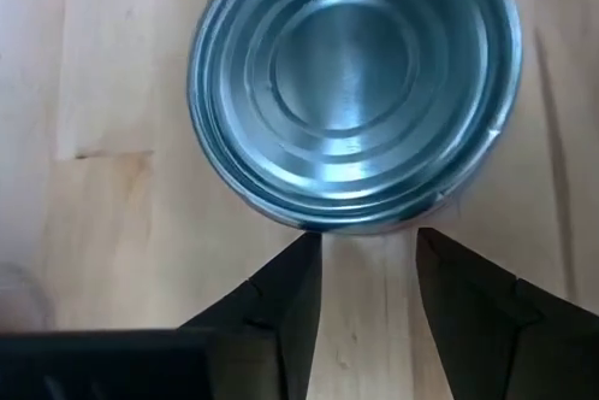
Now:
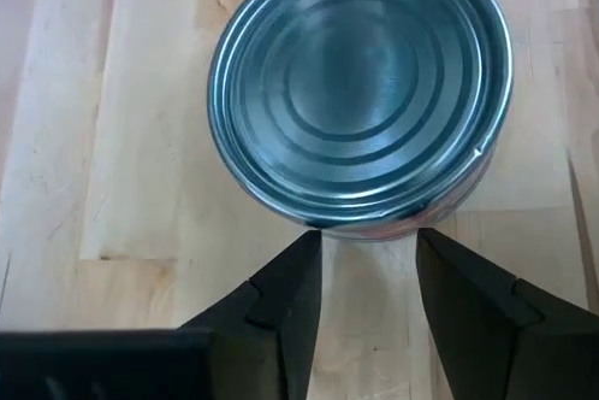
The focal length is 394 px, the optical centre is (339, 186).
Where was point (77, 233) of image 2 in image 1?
[51, 133]
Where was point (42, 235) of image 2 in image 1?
[15, 138]
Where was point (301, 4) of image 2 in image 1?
out of view
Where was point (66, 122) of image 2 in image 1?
[32, 25]
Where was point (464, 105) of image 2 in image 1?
moved
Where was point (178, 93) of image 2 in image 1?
out of view
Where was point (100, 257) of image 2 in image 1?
[76, 156]
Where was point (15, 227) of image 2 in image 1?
out of view
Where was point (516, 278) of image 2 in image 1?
on the gripper
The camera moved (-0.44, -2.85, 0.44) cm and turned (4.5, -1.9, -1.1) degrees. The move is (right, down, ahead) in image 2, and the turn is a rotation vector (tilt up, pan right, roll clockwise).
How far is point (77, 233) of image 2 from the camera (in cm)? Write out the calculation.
In image 1: (51, 133)
Lens distortion: small
With the camera's turn undone = (51, 133) rotated by (-4.5, 1.9, 1.1) degrees = (73, 160)
Shift in y = 160 - 233 = -73 px
Pixels from centre = 160 - 186 = -26 px
Depth = (focal length * move down - pixels from centre * move ahead) / shift = (394 * (-2.85) - (-26) * 0.44) / (-73) = (-1122.9 - (-11.44)) / (-73) = -1111.46 / (-73) = 15.2 cm
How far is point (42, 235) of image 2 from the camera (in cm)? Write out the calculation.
In image 1: (15, 138)
Lens distortion: small
With the camera's turn undone = (15, 138) rotated by (-4.5, 1.9, 1.1) degrees = (39, 164)
Shift in y = 164 - 235 = -71 px
Pixels from centre = 164 - 186 = -22 px
Depth = (focal length * move down - pixels from centre * move ahead) / shift = (394 * (-2.85) - (-22) * 0.44) / (-71) = (-1122.9 - (-9.68)) / (-71) = -1113.22 / (-71) = 15.7 cm
